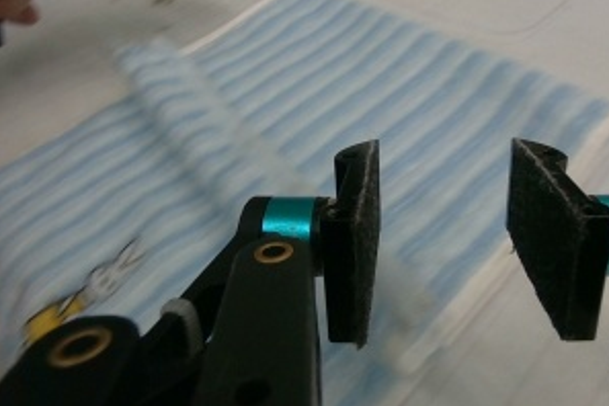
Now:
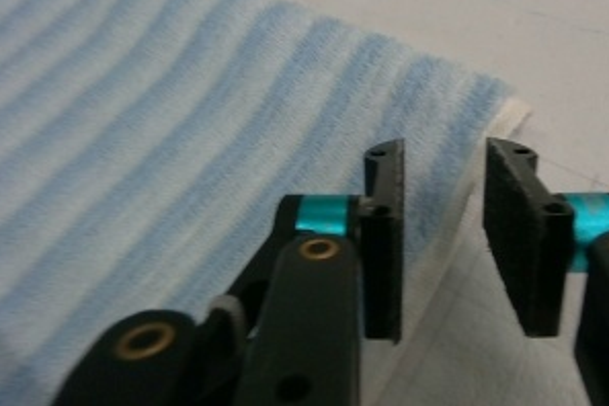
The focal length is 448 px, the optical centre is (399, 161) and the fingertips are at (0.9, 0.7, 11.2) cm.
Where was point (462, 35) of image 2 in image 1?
[594, 70]
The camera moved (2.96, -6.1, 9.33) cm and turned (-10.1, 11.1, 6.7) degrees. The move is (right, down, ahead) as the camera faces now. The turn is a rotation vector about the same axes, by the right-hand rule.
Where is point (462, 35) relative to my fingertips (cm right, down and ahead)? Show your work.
In image 1: (594, 70)
Lens distortion: small
Corrected for the turn = (594, 70) rotated by (10.1, -11.1, -6.7) degrees = (489, -25)
Parallax in y = -25 - 35 = -60 px
Pixels from centre = -25 - 161 = -186 px
Depth = (focal length × move down - pixels from centre × move ahead) / parallax = (448 × (-6.1) - (-186) × 9.33) / (-60) = (-2732.8 - (-1735.38)) / (-60) = -997.42 / (-60) = 16.6 cm
Right of the camera = (x - centre x) × depth / focal length = (462 - 399) × 16.6 / 448 = 2.3 cm
Down from the camera = (y - centre y) × depth / focal length = (35 - 161) × 16.6 / 448 = -4.7 cm
From the fingertips = (right, down, depth) - fingertips = (2.3, -4.7, 16.6) - (0.9, 0.7, 11.2) = (1.4, -5.4, 5.4) cm
Between the fingers? no
